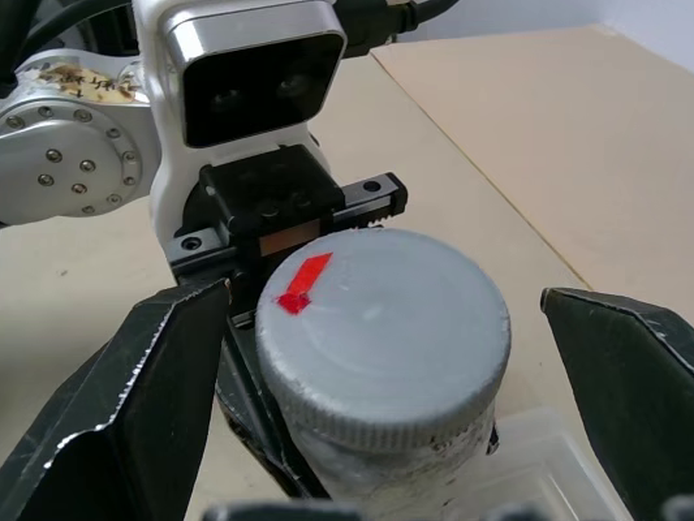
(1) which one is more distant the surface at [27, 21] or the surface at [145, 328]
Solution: the surface at [27, 21]
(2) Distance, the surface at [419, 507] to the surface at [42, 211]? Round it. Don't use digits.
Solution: eighteen centimetres
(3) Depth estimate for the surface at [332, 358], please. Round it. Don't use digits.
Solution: nine centimetres
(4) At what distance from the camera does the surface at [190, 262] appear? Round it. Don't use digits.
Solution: thirteen centimetres
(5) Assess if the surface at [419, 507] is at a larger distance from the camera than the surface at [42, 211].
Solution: no
